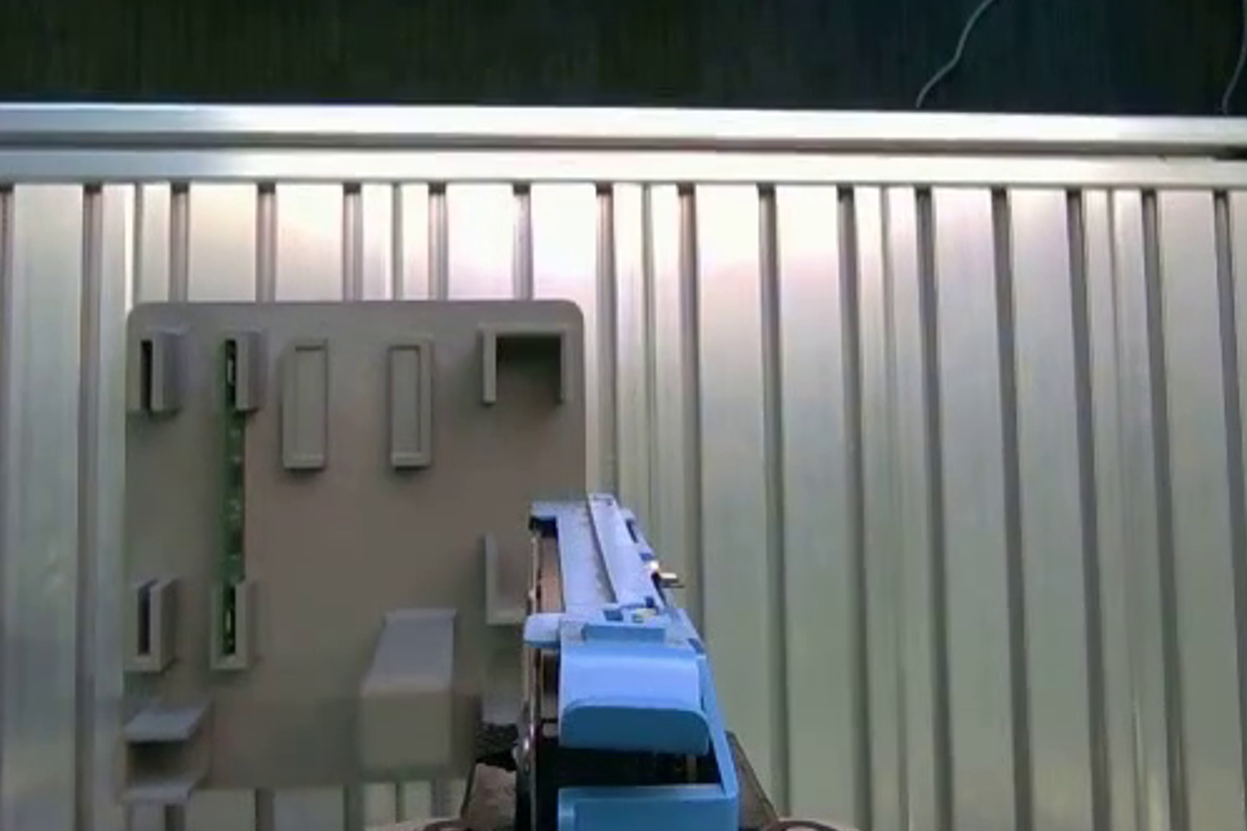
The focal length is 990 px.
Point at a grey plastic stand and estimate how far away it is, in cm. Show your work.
Location: (331, 521)
Edge pixels: (354, 304), (354, 779)
Span in the image = 779 − 304 = 475 px
Actual span ≈ 21.2 cm
Distance = focal length × actual span / span in the image = 990 × 21.2 / 475 = 44.2 cm
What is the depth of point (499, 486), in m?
0.450
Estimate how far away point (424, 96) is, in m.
1.269
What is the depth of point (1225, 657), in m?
0.486
